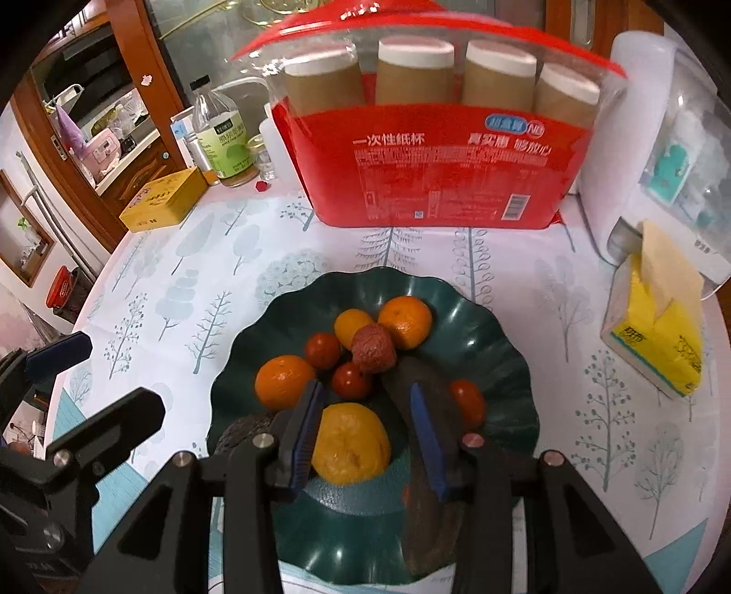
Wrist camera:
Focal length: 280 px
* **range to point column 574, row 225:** 26.9 cm.
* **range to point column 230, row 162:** 34.2 cm.
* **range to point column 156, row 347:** 25.4 cm.
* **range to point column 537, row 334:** 21.2 cm.
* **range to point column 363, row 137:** 18.1 cm.
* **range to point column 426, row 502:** 11.7 cm.
